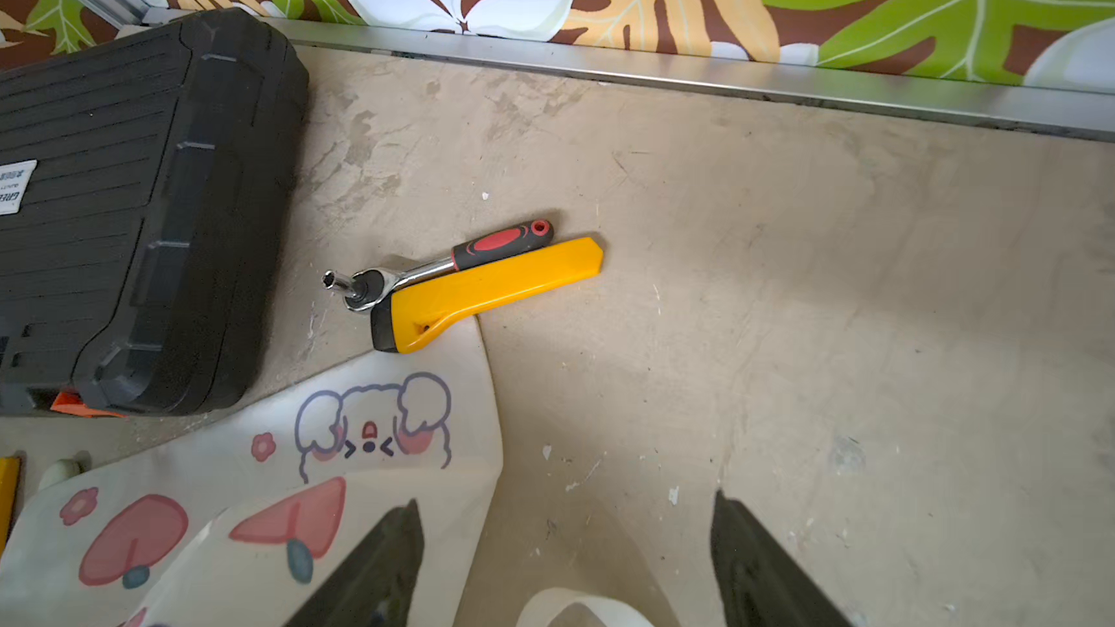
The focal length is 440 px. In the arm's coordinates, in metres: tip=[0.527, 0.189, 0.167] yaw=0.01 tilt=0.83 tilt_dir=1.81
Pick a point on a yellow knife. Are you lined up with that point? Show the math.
Yellow knife: at (489, 288)
Where the gripper would land if lowered straight down: (633, 484)
Error right in the picture ≈ -0.082 m
Error up in the picture ≈ 0.104 m
Picture right, in the arm's axes = (cos(yaw), sin(yaw)) = (cos(0.01), sin(0.01)) = (1.000, 0.010)
Picture up, in the arm's axes = (-sin(yaw), cos(yaw)) = (-0.010, 1.000)
Move = error right × picture right + error up × picture up = -0.082 × (1.000, 0.010) + 0.104 × (-0.010, 1.000) = (-0.083, 0.103) m
Target = tip + move = (0.527, 0.189) + (-0.083, 0.103) = (0.444, 0.292) m
Length of the move = √((-0.083)² + 0.103²) = 0.132 m
Lined up (within 0.02 m)? 0.132 ≥ 0.02, so no
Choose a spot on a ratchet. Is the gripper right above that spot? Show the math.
Ratchet: at (442, 263)
Where the gripper would land if lowered straight down: (633, 484)
Error right in the picture ≈ -0.118 m
Error up in the picture ≈ 0.124 m
Picture right, in the arm's axes = (cos(yaw), sin(yaw)) = (cos(0.01), sin(0.01)) = (1.000, 0.010)
Picture up, in the arm's axes = (-sin(yaw), cos(yaw)) = (-0.010, 1.000)
Move = error right × picture right + error up × picture up = -0.118 × (1.000, 0.010) + 0.124 × (-0.010, 1.000) = (-0.119, 0.123) m
Target = tip + move = (0.527, 0.189) + (-0.119, 0.123) = (0.408, 0.312) m
Length of the move = √((-0.119)² + 0.123²) = 0.171 m
Lined up (within 0.02 m)? 0.171 ≥ 0.02, so no
